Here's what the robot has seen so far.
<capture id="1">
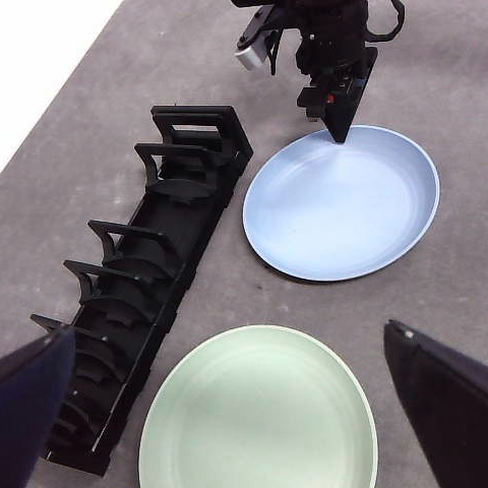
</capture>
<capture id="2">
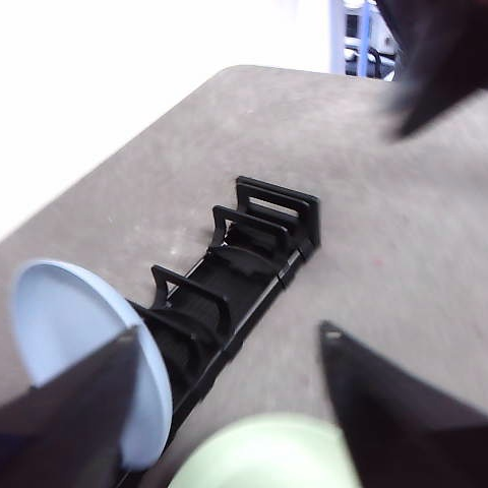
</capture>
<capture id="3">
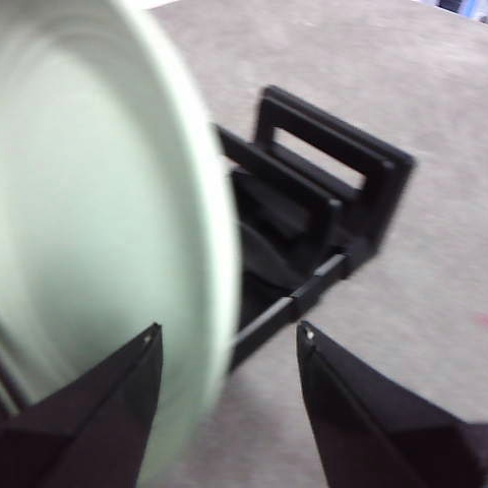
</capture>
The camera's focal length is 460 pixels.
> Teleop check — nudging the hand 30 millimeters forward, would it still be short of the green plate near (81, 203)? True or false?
True.
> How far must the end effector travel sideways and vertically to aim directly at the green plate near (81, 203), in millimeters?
59 left, then 23 up
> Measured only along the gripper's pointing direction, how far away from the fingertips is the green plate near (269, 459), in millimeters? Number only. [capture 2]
201
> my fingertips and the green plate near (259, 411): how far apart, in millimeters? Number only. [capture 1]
300
